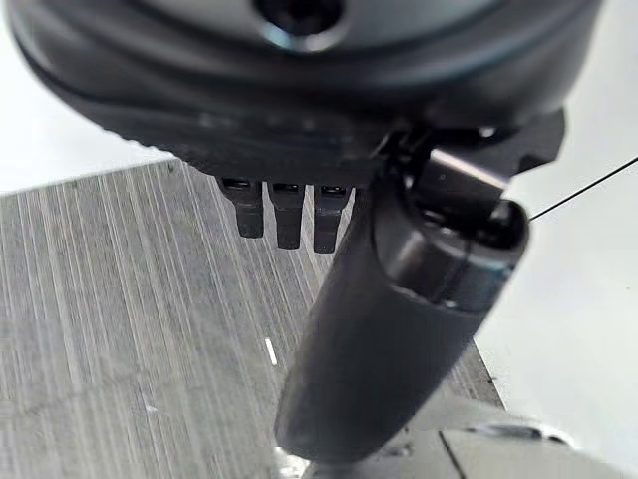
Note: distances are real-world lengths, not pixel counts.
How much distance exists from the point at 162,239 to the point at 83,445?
378mm

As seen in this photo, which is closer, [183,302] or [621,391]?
[621,391]

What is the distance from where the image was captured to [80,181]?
2.071 feet

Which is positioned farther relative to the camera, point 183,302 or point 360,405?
point 183,302

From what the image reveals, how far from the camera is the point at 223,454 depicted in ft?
1.741

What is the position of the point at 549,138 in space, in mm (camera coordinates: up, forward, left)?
(21, 56, -41)

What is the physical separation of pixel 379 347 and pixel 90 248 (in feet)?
2.359

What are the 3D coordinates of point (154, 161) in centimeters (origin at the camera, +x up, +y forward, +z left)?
(19.6, 66.8, 39.1)

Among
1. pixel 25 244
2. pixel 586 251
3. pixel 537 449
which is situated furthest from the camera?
pixel 25 244

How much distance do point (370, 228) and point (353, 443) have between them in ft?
0.209

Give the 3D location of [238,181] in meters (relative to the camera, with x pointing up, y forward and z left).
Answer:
(0.026, 0.113, 0.035)

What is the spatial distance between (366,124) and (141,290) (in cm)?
66.5

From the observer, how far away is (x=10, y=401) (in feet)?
1.665

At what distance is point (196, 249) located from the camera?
627 mm

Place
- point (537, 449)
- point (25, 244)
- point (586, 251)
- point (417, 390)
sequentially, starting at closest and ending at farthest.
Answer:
point (417, 390) → point (537, 449) → point (586, 251) → point (25, 244)

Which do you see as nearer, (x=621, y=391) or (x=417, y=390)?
(x=417, y=390)

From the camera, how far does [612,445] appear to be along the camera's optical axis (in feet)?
1.340

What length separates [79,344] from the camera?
0.548 metres

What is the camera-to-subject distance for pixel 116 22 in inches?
1.42

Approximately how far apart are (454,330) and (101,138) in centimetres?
72.4

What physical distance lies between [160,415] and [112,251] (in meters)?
0.325

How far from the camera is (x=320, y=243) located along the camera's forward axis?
0.151 meters

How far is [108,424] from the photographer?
52.2 centimetres
